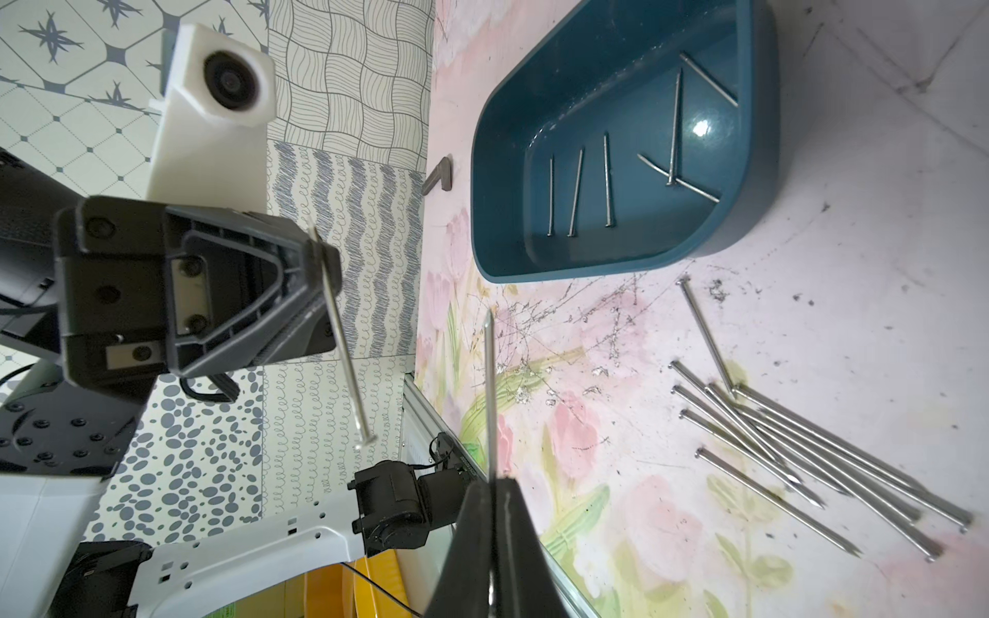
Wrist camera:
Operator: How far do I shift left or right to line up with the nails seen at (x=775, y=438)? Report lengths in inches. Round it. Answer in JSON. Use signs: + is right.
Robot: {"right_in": 6}
